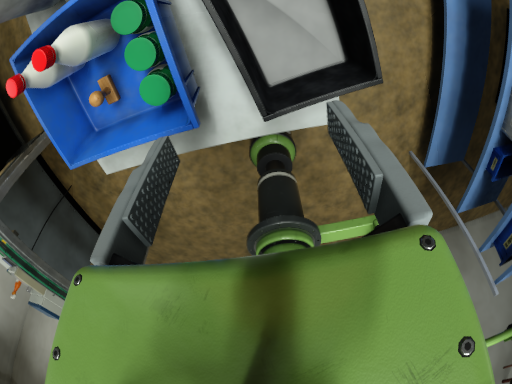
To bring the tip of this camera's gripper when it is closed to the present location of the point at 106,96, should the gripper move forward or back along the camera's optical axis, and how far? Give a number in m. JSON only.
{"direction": "forward", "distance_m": 0.250}

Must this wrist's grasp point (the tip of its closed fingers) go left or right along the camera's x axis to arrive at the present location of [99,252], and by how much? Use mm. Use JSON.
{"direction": "left", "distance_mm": 57}

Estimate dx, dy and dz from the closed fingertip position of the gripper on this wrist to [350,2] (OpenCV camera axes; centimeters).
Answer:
(14.5, -24.3, 10.3)

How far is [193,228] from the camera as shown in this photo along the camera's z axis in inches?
77.79

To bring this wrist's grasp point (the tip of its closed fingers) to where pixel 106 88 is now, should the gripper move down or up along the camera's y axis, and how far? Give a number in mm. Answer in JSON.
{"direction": "up", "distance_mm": 172}

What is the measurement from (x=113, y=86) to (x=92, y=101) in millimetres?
67

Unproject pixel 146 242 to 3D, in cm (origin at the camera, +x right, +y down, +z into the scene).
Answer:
(-5.2, 2.4, 10.2)

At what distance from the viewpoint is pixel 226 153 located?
4.771 ft

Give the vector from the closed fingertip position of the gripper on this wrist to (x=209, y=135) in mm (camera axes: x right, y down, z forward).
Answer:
(-97, -87, 356)

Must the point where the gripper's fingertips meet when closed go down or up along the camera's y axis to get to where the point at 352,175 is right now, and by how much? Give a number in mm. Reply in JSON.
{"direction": "down", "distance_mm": 30}

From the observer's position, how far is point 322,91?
0.340 m

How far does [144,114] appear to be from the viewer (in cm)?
43.6

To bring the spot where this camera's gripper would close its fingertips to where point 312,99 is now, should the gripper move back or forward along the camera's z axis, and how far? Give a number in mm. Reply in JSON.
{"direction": "forward", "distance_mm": 196}

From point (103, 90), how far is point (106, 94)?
11mm

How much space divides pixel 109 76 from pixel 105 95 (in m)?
0.044

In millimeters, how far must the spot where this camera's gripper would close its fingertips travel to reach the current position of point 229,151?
1331

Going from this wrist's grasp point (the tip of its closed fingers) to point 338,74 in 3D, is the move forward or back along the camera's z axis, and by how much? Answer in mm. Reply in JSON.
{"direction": "forward", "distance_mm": 217}

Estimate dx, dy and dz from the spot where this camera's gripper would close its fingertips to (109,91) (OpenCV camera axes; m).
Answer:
(-0.294, -0.167, 0.239)

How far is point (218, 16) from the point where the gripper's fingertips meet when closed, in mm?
229

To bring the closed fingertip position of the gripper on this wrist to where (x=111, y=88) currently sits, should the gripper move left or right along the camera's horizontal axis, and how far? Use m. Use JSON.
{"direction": "left", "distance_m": 0.290}
